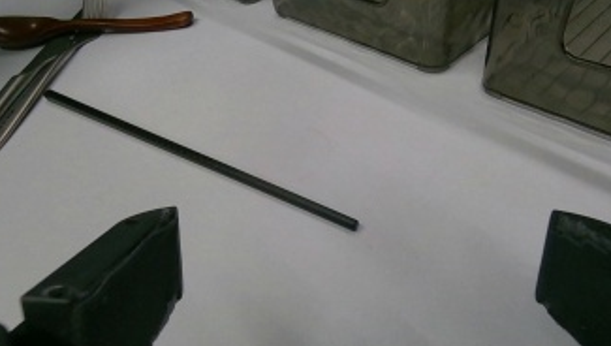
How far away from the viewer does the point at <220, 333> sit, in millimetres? About 143 mm.
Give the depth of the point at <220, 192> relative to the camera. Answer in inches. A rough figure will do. About 8 in.
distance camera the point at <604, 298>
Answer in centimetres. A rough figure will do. About 7 cm.
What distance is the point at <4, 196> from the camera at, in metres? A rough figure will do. The camera is 0.22 m from the point at <4, 196>.
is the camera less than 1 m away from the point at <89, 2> Yes.
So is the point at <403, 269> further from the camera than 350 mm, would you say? No.
